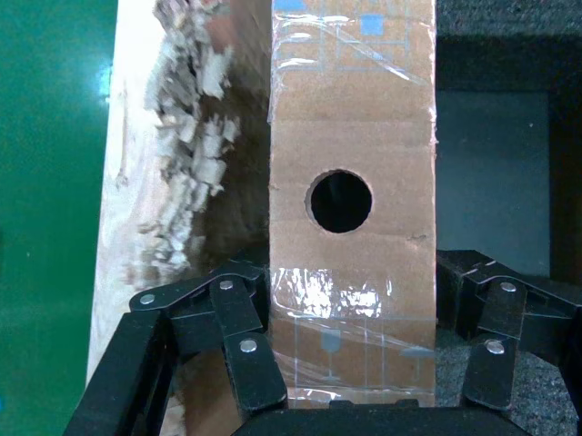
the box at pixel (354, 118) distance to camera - 5.0 in
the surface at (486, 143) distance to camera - 14.5 in
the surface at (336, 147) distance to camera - 5.0 in
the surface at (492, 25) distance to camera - 10.8 in
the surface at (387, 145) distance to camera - 4.9 in
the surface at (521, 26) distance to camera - 10.7 in
